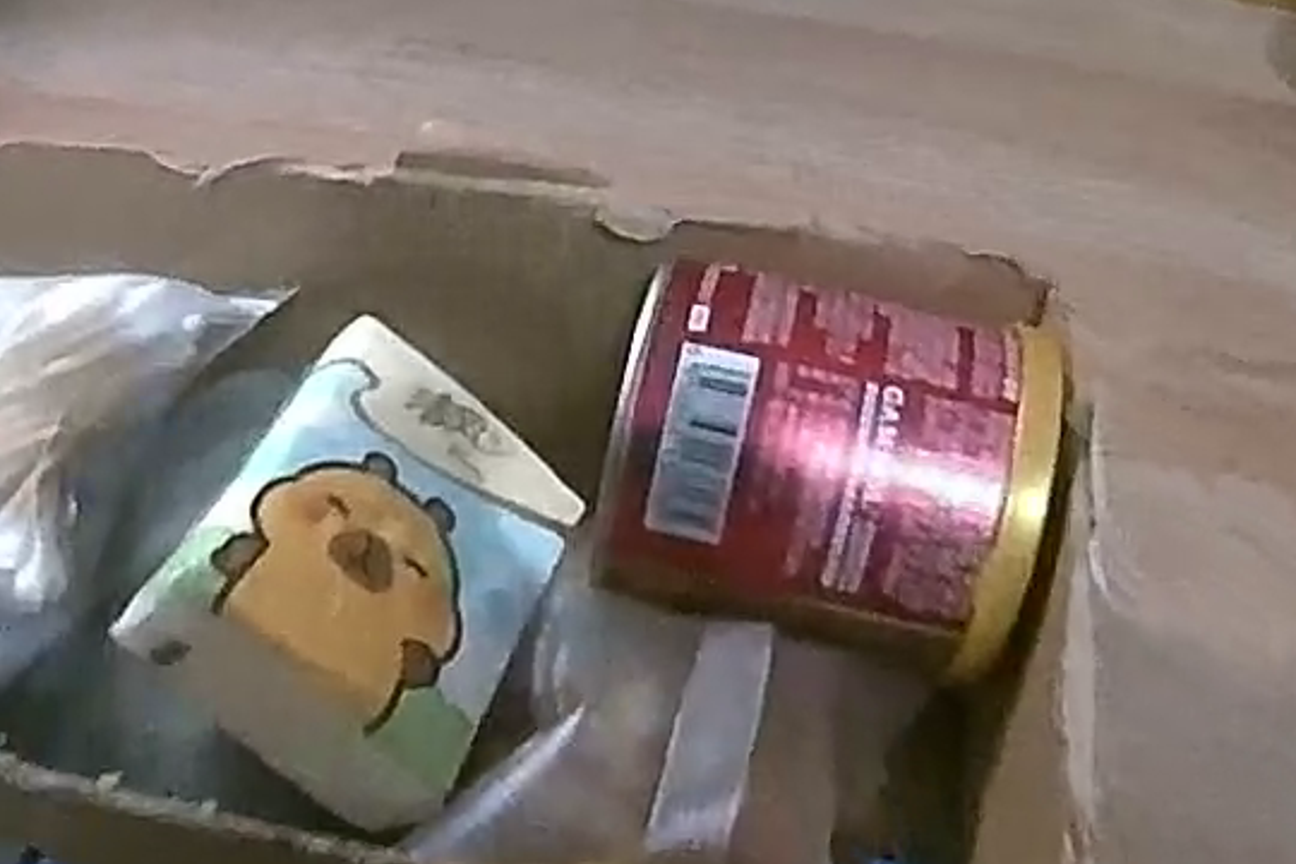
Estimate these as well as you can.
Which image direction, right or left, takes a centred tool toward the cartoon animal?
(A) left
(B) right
A
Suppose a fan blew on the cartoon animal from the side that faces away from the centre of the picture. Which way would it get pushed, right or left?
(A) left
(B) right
B
